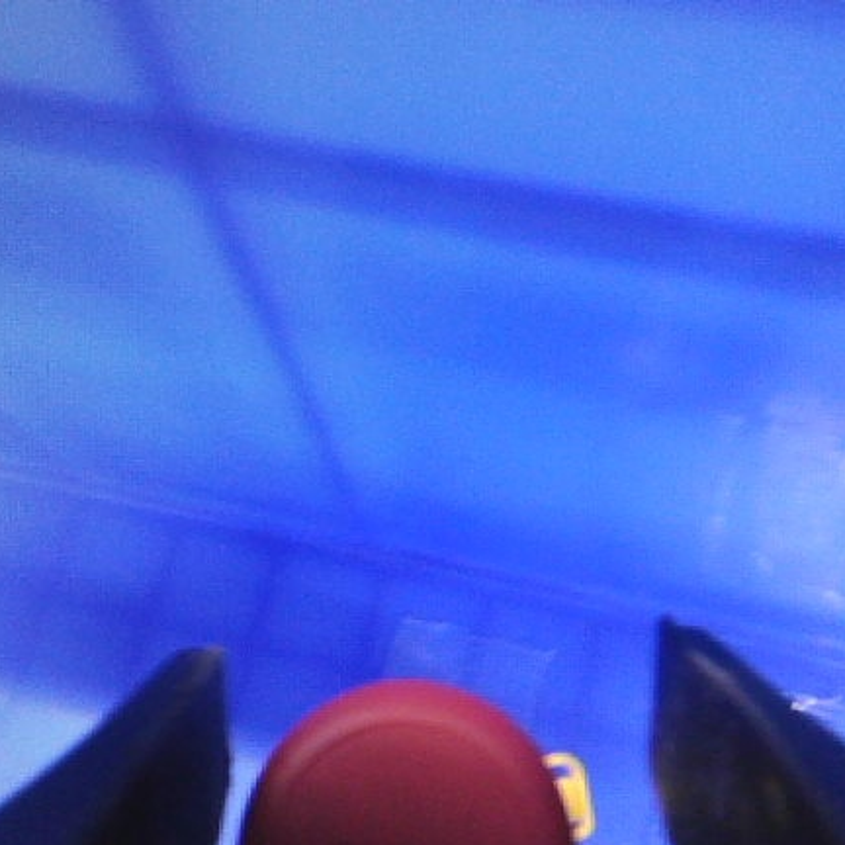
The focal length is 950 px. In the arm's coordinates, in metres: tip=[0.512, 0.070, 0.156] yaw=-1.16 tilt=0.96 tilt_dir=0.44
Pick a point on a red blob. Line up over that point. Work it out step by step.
Red blob: pixel (407, 820)
Going straight down, the gripper lands at: (439, 709)
Offset right in the picture ≈ -0.003 m
Offset up in the picture ≈ -0.015 m
Picture right, in the arm's axes = (cos(yaw), sin(yaw)) = (cos(-1.16), sin(-1.16)) = (0.399, -0.917)
Picture up, in the arm's axes = (-sin(yaw), cos(yaw)) = (0.917, 0.399)
Move = offset right * picture right + offset up * picture up = -0.003 * (0.399, -0.917) + (-0.015) * (0.917, 0.399) = (-0.015, -0.003) m
New position = tip + move = (0.512, 0.070) + (-0.015, -0.003) = (0.497, 0.067) m
Distance to move = sqrt((-0.015)^2 + (-0.003)^2) = 0.015 m
Lined up before moving (within 0.02 m)? 0.015 < 0.02, so yes
